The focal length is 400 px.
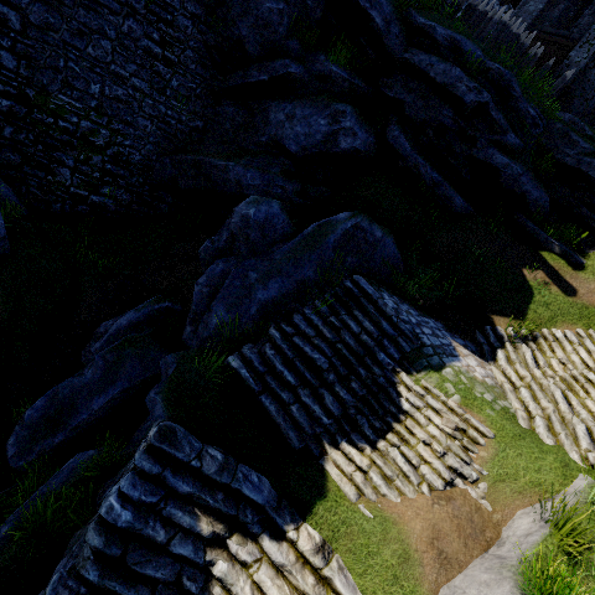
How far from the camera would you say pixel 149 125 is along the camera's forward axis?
1256 centimetres

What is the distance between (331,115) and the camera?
1155 cm

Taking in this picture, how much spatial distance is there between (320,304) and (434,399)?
3150mm

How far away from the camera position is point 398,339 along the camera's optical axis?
9.01 m

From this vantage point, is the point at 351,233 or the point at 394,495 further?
the point at 351,233

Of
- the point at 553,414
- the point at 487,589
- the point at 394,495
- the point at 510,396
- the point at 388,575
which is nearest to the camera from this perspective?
the point at 487,589

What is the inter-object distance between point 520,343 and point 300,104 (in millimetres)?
9356

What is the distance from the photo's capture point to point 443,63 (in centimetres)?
1141

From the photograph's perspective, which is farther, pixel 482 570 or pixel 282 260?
pixel 282 260

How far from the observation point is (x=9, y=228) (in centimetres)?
1089

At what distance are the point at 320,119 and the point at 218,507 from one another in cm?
1025

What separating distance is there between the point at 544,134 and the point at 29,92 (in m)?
15.7

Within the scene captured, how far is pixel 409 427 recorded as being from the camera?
761cm

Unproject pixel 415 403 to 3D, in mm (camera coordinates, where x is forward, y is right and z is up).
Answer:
(8047, 2429, -2164)

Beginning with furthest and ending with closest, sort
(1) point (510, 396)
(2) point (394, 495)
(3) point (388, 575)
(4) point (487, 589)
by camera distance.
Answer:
(1) point (510, 396) > (2) point (394, 495) > (3) point (388, 575) > (4) point (487, 589)

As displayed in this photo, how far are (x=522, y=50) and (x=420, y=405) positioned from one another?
1441 cm

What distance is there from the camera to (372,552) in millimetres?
6003

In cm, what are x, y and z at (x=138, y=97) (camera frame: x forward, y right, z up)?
(1207, -479, 604)

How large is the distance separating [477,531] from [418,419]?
206 centimetres

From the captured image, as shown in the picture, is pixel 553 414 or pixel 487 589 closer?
pixel 487 589

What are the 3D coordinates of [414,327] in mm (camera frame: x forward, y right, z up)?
(9467, 2832, -730)

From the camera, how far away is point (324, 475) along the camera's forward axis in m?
6.90

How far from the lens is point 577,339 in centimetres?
1101
